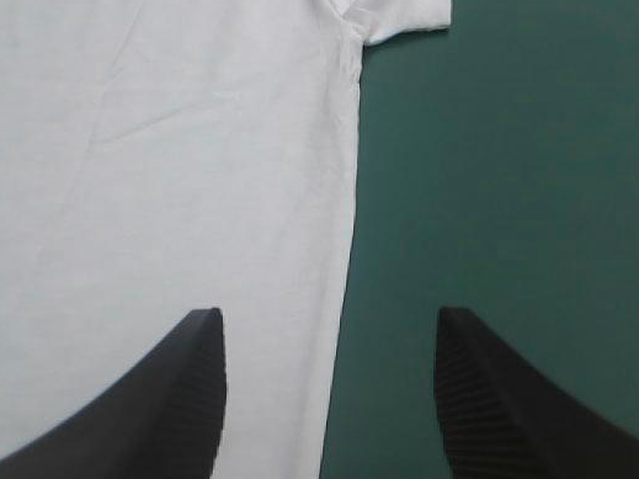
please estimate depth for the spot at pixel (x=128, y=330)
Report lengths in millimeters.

approximately 302 millimeters

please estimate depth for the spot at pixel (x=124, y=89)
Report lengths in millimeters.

approximately 372 millimeters

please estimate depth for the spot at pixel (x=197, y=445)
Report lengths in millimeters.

approximately 104 millimeters

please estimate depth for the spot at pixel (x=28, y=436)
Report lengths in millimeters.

approximately 282 millimeters

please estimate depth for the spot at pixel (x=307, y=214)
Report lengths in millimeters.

approximately 327 millimeters

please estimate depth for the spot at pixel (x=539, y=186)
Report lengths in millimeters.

approximately 328 millimeters

